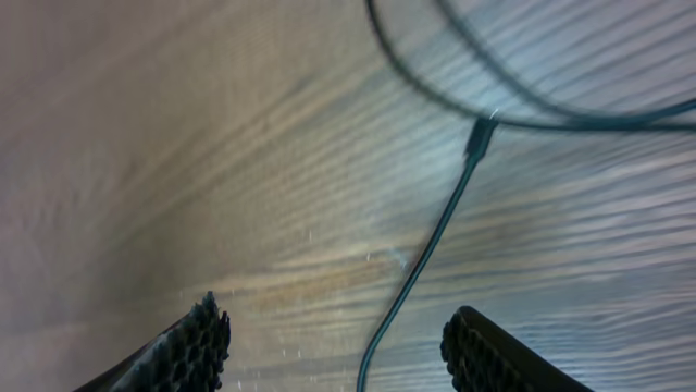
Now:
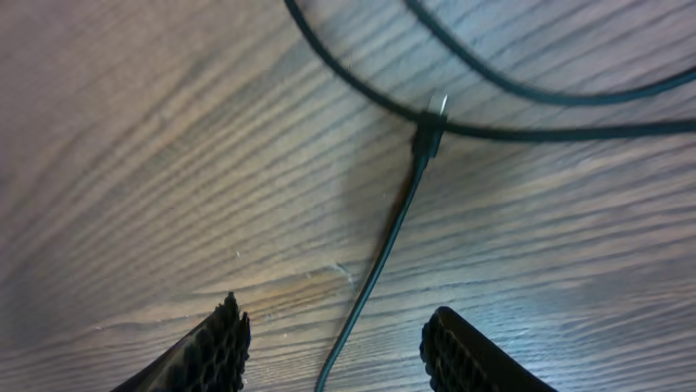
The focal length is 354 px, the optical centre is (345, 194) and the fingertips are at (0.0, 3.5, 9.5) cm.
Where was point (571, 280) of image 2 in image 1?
[601, 274]
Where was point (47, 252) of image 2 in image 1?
[155, 225]
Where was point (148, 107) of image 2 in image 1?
[257, 112]
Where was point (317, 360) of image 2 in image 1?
[365, 337]
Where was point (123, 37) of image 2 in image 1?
[247, 61]
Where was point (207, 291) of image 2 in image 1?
[278, 266]
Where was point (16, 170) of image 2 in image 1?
[147, 158]
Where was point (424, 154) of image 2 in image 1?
[474, 151]
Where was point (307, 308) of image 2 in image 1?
[363, 287]
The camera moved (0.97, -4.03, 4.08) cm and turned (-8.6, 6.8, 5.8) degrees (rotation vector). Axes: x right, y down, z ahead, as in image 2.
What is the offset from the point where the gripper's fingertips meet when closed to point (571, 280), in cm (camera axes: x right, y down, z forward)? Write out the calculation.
In image 1: (601, 274)
Lens distortion: small
Without the rotation = (601, 274) rotated by (8.6, -6.8, -5.8) degrees = (542, 194)
Parallax in y = 194 - 280 = -86 px
Pixels from centre = 194 - 194 = 0 px
Depth = (focal length × move down - pixels from centre × move ahead) / parallax = (354 × (-4.03) - 0 × 4.08) / (-86) = (-1426.62 - 0) / (-86) = -1426.62 / (-86) = 16.6 cm
Right of the camera = (x - centre x) × depth / focal length = (571 - 345) × 16.6 / 354 = 10.6 cm
Down from the camera = (y - centre y) × depth / focal length = (280 - 194) × 16.6 / 354 = 4.0 cm
From the fingertips = (right, down, depth) - fingertips = (10.6, 4.0, 16.6) - (0.0, 3.5, 9.5) = (10.6, 0.5, 7.1) cm
Would closing now pinch that exact spot? no
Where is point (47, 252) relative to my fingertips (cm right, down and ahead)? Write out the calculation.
In image 1: (155, 225)
Lens distortion: small
Without the rotation = (155, 225) rotated by (8.6, -6.8, -5.8) degrees = (100, 195)
Parallax in y = 195 - 252 = -57 px
Pixels from centre = 195 - 194 = 1 px
Depth = (focal length × move down - pixels from centre × move ahead) / parallax = (354 × (-4.03) - 1 × 4.08) / (-57) = (-1426.62 - 4.08) / (-57) = -1430.7 / (-57) = 25.1 cm
Right of the camera ≈ -21.4 cm
Down from the camera ≈ 4.1 cm
From the fingertips = (right, down, depth) - fingertips = (-21.4, 4.1, 25.1) - (0.0, 3.5, 9.5) = (-21.4, 0.6, 15.6) cm
Would closing now pinch that exact spot? no
